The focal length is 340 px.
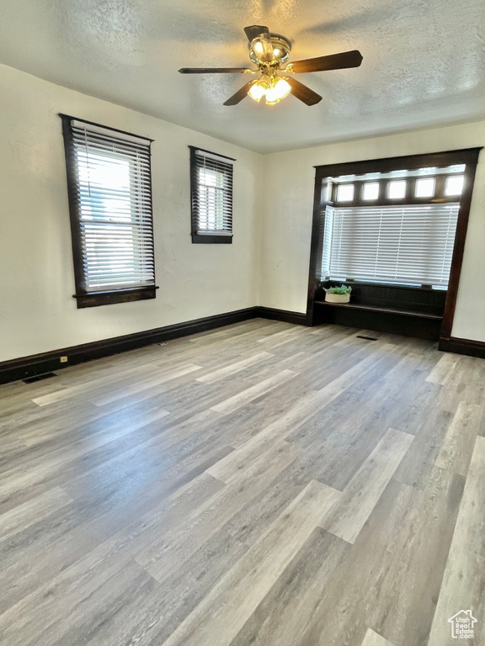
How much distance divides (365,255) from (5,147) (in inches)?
184

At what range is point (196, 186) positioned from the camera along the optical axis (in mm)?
4629

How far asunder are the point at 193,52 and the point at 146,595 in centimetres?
332

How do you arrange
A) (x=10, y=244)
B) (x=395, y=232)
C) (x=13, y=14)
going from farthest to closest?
(x=395, y=232) → (x=10, y=244) → (x=13, y=14)

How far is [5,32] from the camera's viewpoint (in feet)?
7.75

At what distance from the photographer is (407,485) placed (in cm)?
195

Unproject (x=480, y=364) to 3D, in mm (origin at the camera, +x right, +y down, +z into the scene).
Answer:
(2756, 483, 3975)

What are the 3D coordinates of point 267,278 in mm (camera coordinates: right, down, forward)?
(440, -783, 6074)

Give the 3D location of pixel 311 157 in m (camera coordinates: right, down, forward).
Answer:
(1.05, -2.53, 5.25)

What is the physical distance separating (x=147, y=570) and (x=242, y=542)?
0.42 meters

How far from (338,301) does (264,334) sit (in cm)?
134

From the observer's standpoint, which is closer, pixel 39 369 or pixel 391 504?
pixel 391 504

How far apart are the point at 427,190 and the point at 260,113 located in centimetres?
256

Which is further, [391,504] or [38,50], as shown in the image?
[38,50]

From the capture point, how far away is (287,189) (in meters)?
5.58

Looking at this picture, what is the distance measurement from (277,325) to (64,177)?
141 inches

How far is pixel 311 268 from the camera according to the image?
18.0ft

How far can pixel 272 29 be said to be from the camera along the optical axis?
2.29 metres

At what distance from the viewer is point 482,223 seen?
4.04 m

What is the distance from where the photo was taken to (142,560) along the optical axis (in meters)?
1.46

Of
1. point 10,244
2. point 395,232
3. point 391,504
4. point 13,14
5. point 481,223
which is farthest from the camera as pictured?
point 395,232

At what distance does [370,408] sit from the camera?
2.85 metres

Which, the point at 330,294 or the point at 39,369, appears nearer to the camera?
the point at 39,369
